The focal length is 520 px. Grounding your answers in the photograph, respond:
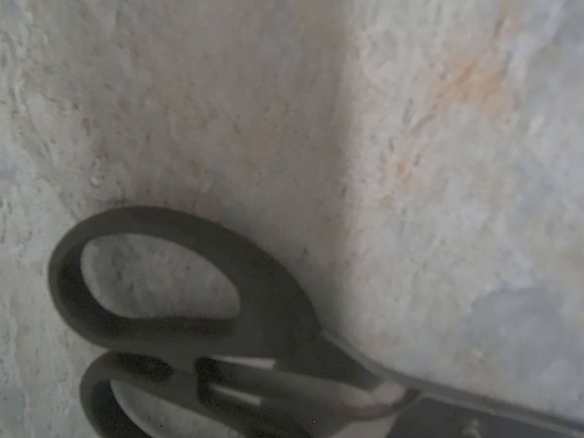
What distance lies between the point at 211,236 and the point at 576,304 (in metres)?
0.056

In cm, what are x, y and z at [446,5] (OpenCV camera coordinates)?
(1.9, -2.5, 6.2)

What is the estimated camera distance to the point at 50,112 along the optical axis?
3.71 inches

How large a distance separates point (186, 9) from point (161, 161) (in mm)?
25

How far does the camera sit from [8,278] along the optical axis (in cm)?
11.8

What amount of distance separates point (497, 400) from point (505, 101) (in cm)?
4.5

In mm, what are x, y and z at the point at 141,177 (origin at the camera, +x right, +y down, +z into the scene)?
(-26, -7, 92)

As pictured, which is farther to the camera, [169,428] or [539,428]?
[169,428]

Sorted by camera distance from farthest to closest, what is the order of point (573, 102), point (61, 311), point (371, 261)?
point (61, 311)
point (371, 261)
point (573, 102)

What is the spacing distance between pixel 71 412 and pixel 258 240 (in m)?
0.071

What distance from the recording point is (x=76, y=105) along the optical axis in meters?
0.091

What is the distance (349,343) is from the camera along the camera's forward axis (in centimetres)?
8.9

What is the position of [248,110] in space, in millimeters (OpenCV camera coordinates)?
(-6, -16, 79)

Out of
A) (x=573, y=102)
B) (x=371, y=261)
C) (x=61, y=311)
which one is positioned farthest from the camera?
(x=61, y=311)

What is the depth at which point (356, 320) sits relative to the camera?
0.286ft

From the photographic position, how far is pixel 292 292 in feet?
0.286

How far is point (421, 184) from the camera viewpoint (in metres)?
0.073

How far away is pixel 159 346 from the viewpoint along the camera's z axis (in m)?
0.102

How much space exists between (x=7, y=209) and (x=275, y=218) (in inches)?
2.32

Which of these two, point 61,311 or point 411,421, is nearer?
point 411,421

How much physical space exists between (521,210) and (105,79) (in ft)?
0.221

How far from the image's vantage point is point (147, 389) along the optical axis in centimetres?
10.8

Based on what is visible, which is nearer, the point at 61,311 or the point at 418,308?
the point at 418,308
